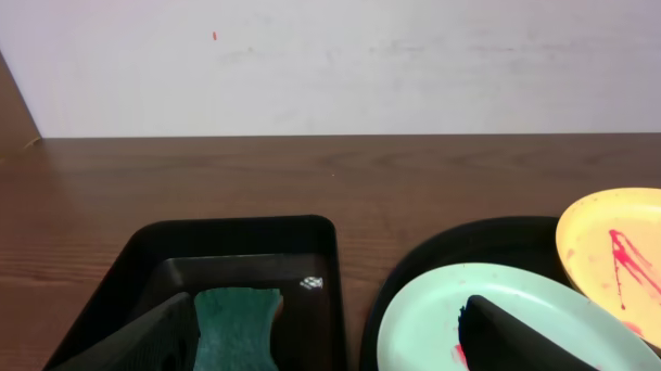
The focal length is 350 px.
pixel <143, 363> camera depth: 0.070 metres.
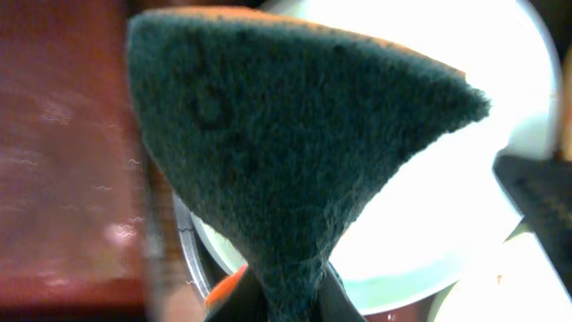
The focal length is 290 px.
pixel <476, 261> camera depth: 0.188 metres.
